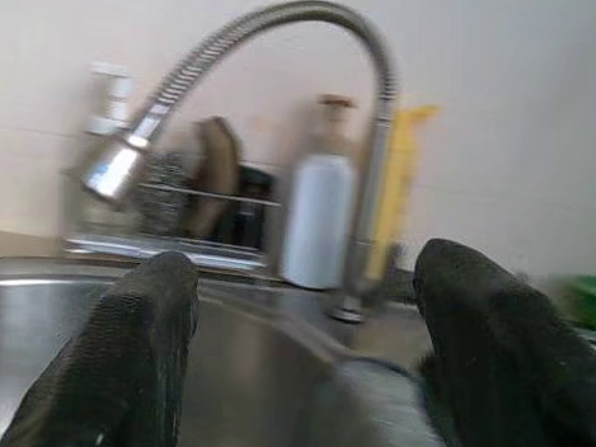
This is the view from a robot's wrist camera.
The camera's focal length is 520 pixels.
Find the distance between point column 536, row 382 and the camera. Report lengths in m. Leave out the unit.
0.063

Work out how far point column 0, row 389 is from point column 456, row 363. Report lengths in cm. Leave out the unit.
45.1

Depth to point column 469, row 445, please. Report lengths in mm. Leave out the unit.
78

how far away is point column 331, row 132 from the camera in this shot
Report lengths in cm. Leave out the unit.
51.8

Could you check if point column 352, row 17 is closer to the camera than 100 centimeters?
yes

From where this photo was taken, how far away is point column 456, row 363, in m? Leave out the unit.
0.083

